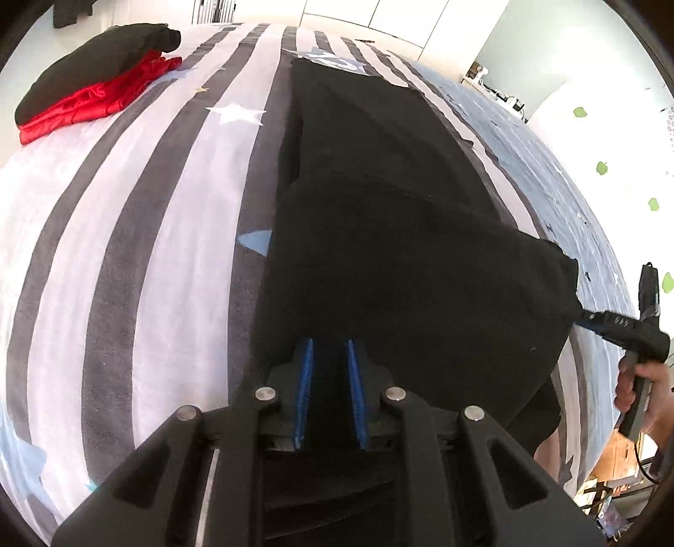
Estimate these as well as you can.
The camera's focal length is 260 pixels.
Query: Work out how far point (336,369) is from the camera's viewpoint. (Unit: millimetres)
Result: 129 mm.
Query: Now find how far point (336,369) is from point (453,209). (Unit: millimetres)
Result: 156 mm.
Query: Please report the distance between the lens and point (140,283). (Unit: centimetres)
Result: 13.4 cm.
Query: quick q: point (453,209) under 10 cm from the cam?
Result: No.
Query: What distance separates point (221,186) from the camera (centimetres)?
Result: 18.5 cm.
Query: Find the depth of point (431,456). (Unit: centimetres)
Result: 4.9 cm.
